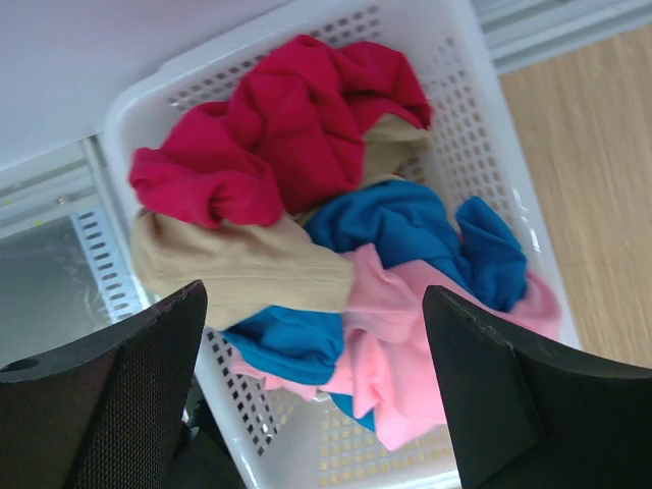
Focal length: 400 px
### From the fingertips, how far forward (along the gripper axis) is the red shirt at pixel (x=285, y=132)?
6 inches.

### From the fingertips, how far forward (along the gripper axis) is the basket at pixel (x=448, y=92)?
7 inches.

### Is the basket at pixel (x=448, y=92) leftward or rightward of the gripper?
Right.

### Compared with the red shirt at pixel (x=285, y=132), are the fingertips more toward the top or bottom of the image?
Bottom.

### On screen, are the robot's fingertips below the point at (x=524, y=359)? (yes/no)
No.

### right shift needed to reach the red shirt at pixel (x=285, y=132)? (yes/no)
No.

